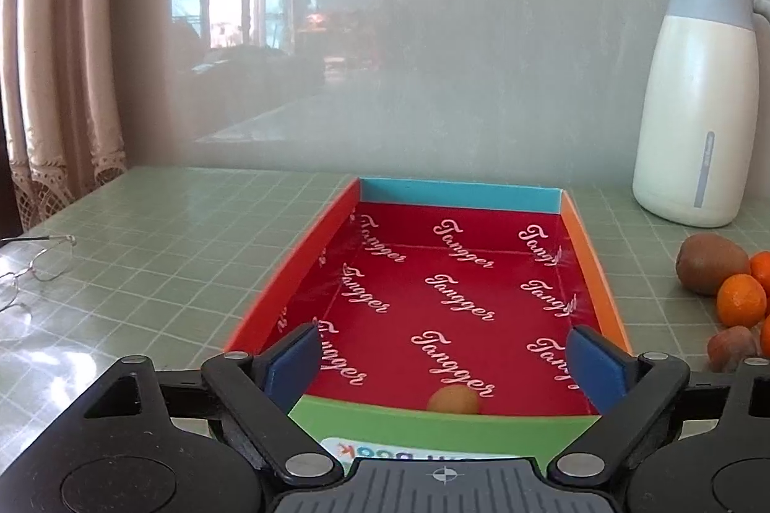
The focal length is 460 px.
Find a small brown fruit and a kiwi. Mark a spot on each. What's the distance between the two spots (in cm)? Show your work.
Small brown fruit: at (461, 400), depth ≈ 19.1 cm
Kiwi: at (709, 257), depth ≈ 29.5 cm
Difference in the image plane ≈ 19.0 cm
Depth difference = 29.5 - 19.1 = 10.4 cm
Straight-line distance = sqrt(difference in the image plane^2 + depth difference^2) = sqrt(19.0^2 + 10.4^2) = 21.7 cm
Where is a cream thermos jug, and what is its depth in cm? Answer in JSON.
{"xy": [701, 93], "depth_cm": 38.3}
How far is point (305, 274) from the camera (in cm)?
25.8
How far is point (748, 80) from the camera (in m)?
0.37
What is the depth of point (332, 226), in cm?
30.5
